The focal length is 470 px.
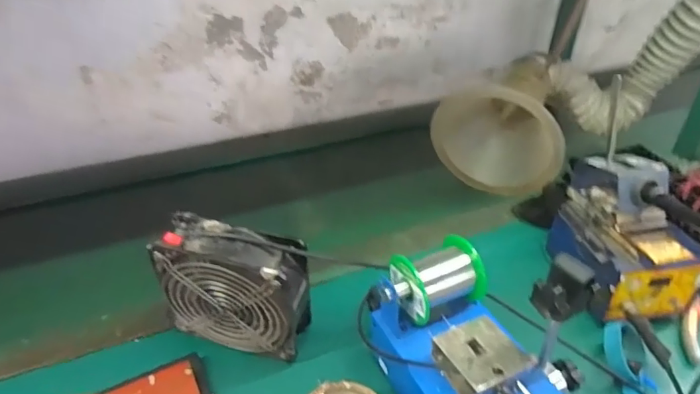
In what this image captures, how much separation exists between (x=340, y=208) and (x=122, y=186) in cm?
40.1

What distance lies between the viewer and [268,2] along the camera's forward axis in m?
0.84

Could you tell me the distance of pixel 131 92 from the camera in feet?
2.88

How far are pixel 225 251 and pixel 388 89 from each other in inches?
26.92

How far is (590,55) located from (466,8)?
0.44 meters

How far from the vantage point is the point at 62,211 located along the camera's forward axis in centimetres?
80.0

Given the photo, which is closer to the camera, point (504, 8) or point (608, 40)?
point (504, 8)

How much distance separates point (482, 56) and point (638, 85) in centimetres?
37.3

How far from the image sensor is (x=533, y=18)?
106.1 centimetres

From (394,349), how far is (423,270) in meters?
0.08

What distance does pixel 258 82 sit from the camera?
92.7cm

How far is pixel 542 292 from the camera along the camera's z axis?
1.263 ft

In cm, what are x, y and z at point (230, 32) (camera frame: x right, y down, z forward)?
(-21.5, -29.7, 85.2)

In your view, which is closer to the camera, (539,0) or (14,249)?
(14,249)

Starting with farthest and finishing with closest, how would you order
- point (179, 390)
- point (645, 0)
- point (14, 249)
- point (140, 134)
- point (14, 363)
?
1. point (645, 0)
2. point (140, 134)
3. point (14, 249)
4. point (14, 363)
5. point (179, 390)

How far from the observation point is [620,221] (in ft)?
1.82

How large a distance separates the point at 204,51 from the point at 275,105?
0.18 metres

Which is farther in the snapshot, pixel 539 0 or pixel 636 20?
pixel 636 20

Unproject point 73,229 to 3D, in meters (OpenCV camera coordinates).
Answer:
(-0.481, 0.056, 0.823)

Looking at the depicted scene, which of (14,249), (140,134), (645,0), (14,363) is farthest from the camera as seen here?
(645,0)

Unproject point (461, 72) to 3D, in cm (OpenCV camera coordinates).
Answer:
(25.4, -28.5, 108.3)

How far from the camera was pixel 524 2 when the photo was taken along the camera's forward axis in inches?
40.97

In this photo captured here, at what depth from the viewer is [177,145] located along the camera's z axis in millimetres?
969
